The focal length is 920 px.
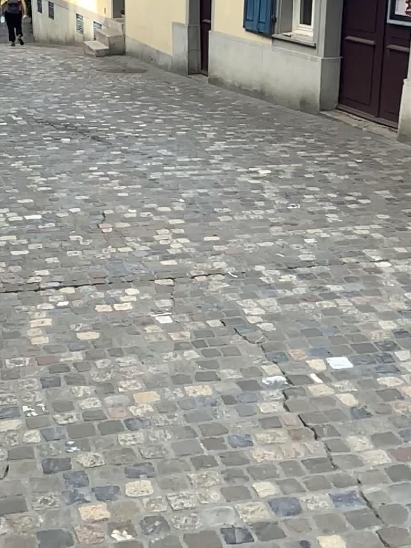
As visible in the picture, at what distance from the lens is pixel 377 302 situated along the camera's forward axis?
178 inches

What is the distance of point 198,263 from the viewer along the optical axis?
195 inches

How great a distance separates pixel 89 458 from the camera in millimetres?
3137

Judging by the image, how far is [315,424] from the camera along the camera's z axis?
11.2ft

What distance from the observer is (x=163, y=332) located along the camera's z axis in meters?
4.09

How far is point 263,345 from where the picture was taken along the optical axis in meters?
4.02
